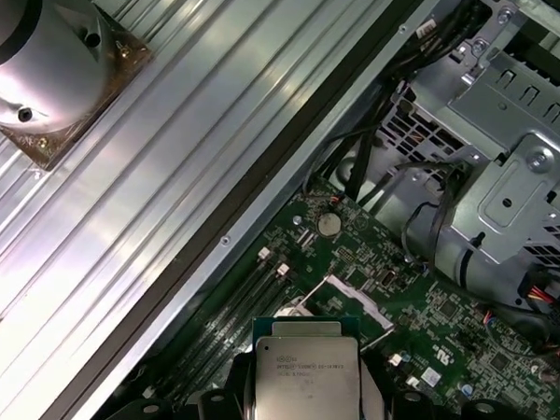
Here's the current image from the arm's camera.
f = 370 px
Input: Verify: pixel <85, 63> has smaller depth from the camera than pixel <434, 87>.
Output: No.
Input: Where along the depth axis is pixel <419, 63>, counting from the camera, in cm?
Output: About 24.6 cm.
Input: Calculate the distance from pixel <85, 63> to pixel <528, 153>. [cm]
Output: About 36.2 cm.
Input: camera to pixel <528, 153> distance pls
[cm]
Output: About 24.2 cm.
Input: Going by depth from the camera, is pixel <88, 215> the nearer one relative to pixel <447, 81>?
Output: No.
